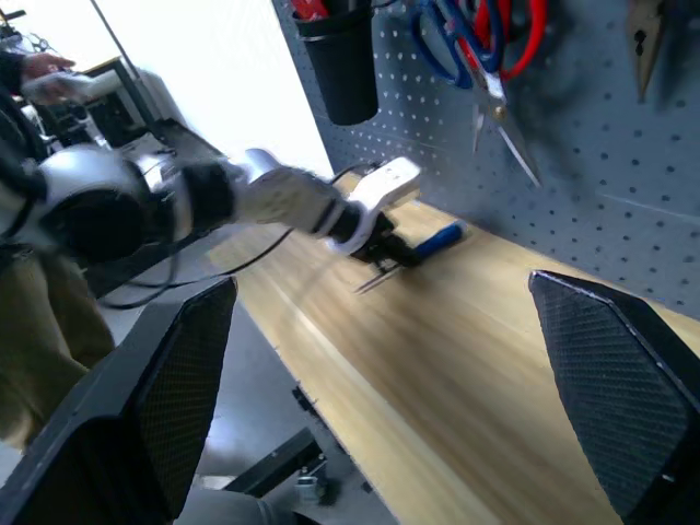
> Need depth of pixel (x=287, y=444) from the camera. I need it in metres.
~0.968 m.
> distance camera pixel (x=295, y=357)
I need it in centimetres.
~47.2 cm.
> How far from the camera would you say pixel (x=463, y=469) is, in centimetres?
~32.5 cm.
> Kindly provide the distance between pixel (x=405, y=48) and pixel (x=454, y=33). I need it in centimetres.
~14.3 cm.
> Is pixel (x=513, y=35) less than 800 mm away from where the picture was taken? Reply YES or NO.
YES.
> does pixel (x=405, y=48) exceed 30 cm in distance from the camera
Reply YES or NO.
YES.
